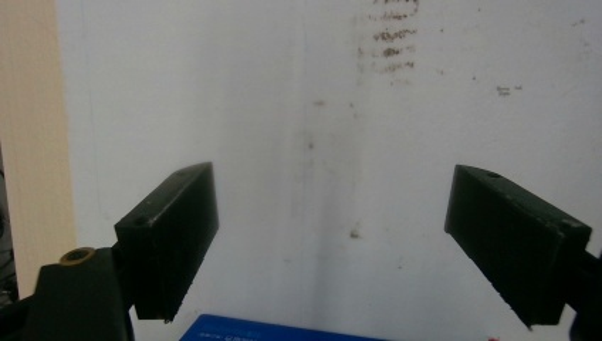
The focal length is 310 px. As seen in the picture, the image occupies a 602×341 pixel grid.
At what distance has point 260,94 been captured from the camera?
0.228 m

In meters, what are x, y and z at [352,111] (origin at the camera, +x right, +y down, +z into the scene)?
(0.038, -0.042, 0.220)

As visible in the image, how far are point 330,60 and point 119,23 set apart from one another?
6.53 inches

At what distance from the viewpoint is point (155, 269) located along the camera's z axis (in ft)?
0.233

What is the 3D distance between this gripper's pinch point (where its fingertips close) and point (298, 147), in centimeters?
11.9

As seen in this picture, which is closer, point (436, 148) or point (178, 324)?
point (436, 148)

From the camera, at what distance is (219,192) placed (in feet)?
0.799

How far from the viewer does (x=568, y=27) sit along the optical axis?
194 mm

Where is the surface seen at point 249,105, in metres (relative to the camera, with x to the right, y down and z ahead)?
(-0.038, -0.048, 0.230)

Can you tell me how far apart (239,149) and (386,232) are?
0.127 meters

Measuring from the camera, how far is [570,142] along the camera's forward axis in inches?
7.99

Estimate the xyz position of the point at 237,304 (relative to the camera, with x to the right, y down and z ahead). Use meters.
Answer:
(-0.052, 0.113, 0.256)

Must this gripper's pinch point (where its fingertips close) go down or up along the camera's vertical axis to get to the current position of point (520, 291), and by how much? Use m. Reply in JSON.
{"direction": "down", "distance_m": 0.023}

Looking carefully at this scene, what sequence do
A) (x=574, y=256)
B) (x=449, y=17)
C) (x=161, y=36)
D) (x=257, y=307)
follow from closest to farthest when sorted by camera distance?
(x=574, y=256)
(x=449, y=17)
(x=161, y=36)
(x=257, y=307)

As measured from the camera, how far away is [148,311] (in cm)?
7.5

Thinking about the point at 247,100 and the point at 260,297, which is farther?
the point at 260,297

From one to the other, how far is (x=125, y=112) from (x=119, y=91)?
0.056ft

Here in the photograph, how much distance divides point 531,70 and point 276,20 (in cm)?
17.5

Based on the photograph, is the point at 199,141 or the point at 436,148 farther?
the point at 199,141

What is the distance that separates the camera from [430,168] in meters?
0.218

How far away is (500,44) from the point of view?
0.201 meters

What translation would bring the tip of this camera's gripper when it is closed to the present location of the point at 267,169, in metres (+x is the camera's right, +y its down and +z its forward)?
(-0.035, -0.007, 0.122)

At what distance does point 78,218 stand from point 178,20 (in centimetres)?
19.1

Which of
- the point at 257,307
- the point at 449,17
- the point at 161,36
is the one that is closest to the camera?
the point at 449,17

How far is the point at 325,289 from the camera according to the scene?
0.795ft

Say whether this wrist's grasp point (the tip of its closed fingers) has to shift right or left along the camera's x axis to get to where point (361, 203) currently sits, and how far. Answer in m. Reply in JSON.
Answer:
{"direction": "right", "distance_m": 0.035}

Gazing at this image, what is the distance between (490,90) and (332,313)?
200mm
